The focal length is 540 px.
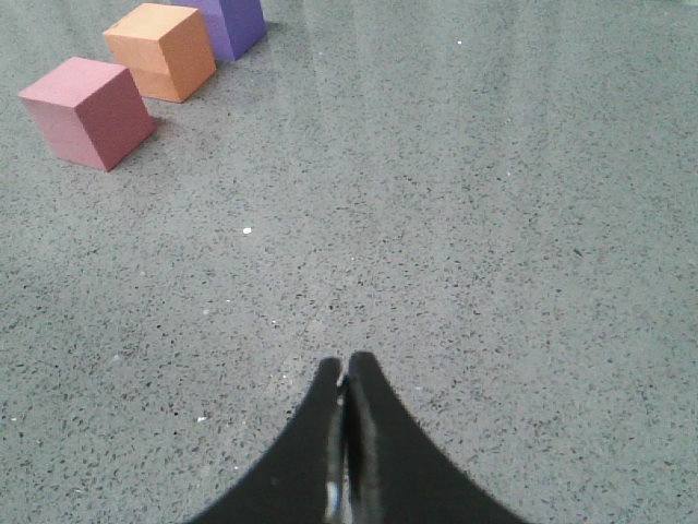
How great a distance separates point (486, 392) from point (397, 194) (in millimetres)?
157

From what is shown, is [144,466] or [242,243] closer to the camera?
[144,466]

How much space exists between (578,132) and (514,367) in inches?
8.38

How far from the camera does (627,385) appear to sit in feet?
0.89

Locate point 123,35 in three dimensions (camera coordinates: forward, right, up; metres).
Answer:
(0.457, -0.187, 0.180)

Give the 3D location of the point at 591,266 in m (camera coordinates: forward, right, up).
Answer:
(0.321, 0.146, -0.010)

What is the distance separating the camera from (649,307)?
11.76 inches

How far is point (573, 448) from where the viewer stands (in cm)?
25.2

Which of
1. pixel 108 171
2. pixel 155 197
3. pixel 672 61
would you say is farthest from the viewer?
pixel 672 61

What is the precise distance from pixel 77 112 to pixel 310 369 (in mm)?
257

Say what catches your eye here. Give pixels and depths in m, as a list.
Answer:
- pink-red cube [87,111]: 0.396 m

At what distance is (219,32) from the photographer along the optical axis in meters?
0.52

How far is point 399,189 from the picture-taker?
383 millimetres

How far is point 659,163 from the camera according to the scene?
14.79 inches

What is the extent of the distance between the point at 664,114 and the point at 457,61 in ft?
0.57

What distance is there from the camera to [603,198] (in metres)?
0.36

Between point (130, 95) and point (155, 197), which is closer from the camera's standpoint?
point (155, 197)

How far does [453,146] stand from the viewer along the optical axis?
410 mm
